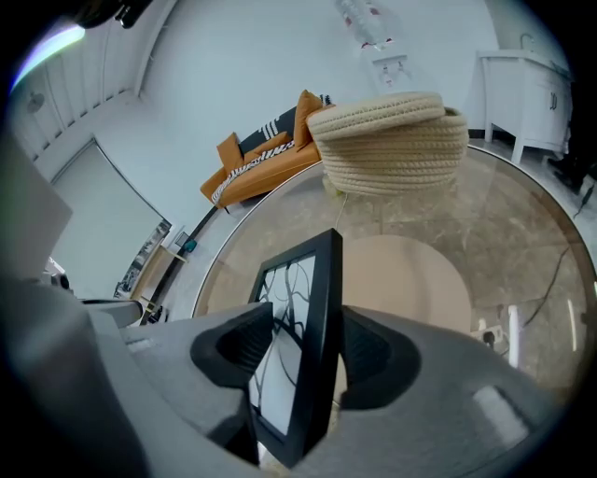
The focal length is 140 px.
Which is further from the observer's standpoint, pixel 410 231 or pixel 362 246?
pixel 410 231

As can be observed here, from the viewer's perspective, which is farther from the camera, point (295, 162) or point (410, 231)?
point (295, 162)

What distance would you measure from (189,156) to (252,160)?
1650 mm

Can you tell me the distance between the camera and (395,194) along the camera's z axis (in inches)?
5.70

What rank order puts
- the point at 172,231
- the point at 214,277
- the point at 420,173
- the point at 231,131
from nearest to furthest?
the point at 420,173 < the point at 214,277 < the point at 231,131 < the point at 172,231

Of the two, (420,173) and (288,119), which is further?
(288,119)

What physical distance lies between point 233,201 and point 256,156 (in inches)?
22.83

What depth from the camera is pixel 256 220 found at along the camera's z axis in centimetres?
33.6

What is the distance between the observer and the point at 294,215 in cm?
37.5

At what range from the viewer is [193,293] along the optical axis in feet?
3.776

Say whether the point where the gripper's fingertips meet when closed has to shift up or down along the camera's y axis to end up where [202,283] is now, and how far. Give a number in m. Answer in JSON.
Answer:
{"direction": "down", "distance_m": 0.046}

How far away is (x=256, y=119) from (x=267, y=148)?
1.752 feet

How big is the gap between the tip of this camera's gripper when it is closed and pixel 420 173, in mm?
173

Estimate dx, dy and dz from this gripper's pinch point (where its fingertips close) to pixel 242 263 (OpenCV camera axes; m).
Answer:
(-0.128, 0.016, 0.201)

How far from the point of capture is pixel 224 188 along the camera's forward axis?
1.497 m

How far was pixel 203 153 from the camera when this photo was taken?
1.909 m

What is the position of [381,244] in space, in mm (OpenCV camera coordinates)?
(243, 32, 395)

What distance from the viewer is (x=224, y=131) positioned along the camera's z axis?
1.537 metres

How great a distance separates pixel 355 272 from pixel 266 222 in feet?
0.924

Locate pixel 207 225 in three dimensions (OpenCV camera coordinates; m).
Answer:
(-1.685, -0.148, 2.288)

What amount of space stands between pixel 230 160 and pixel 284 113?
0.958 meters

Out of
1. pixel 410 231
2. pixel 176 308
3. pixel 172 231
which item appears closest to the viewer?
pixel 410 231

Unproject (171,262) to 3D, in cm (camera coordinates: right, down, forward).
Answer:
(-216.9, 48.8, 185.5)

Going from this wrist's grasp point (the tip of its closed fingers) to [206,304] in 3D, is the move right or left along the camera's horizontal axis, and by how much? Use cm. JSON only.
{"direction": "left", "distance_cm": 17.4}

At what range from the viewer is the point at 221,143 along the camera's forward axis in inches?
64.63

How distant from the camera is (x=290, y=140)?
4.152 ft

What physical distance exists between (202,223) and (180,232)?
0.449 m
